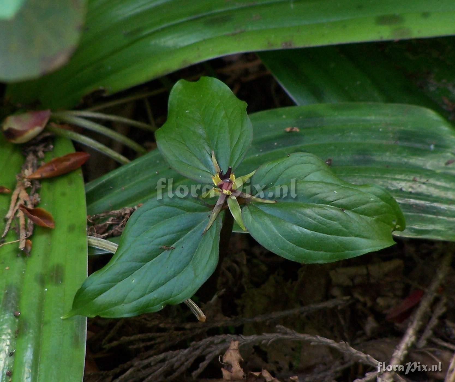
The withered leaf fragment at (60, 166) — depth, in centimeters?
32.6 centimeters

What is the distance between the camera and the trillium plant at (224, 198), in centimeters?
25.5 centimeters

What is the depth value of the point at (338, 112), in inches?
12.9 inches

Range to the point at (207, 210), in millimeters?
260 millimeters

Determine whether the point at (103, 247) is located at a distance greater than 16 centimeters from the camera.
yep

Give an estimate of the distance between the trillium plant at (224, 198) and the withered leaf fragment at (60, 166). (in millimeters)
115 millimeters

